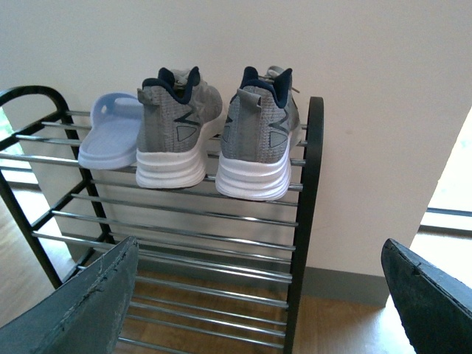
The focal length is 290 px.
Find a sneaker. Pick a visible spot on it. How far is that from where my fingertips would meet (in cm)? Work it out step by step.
Where the fingertips would meet: pixel (259, 246), depth ≈ 10.0 cm
Sneaker: pixel (184, 114), depth ≈ 32.7 cm
Forward = object depth - fingertip depth = 32.7 - 10.0 = 22.7 cm
Right of the fingertips ≈ -6.5 cm
Down from the fingertips ≈ -9.6 cm
Total distance = √(forward² + right² + down²) = √(22.7² + (-6.5)² + (-9.6)²) = 25.5 cm
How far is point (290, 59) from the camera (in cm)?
48.9
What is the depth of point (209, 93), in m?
0.393
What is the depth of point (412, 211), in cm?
60.3
